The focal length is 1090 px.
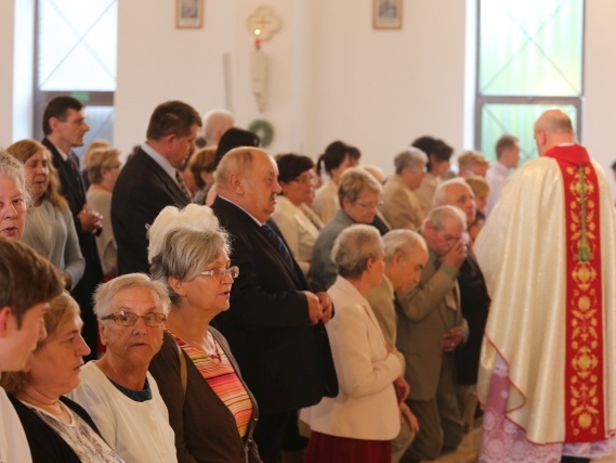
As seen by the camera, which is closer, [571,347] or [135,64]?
[571,347]

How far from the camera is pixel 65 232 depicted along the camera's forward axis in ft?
16.8

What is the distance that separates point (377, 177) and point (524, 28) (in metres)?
7.37

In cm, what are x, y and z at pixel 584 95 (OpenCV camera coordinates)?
(361, -177, 1423)

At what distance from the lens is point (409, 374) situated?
20.2 ft

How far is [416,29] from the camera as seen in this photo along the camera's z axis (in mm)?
14038

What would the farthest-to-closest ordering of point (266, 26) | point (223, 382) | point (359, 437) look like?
point (266, 26) > point (359, 437) > point (223, 382)

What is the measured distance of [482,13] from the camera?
1456 centimetres

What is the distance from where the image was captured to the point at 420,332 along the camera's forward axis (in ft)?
20.2

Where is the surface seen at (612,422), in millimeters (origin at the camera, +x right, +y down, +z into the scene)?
(1775, 1112, 6355)

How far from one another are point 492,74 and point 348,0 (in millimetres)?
2220

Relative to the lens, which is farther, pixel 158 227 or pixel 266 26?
pixel 266 26

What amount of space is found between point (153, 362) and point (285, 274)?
4.50ft

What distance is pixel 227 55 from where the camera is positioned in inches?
520

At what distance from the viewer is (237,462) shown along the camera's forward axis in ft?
11.9

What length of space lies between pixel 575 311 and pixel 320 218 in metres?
2.39

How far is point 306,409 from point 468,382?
1785 mm

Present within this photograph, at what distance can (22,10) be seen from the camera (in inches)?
567

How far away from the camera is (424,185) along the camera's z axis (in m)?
9.43

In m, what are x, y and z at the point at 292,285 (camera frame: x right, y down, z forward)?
(-0.07, 0.24, 4.75)

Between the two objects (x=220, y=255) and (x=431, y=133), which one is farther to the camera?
(x=431, y=133)

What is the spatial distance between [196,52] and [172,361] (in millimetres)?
10785

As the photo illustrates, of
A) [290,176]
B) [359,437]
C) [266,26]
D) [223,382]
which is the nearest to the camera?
[223,382]
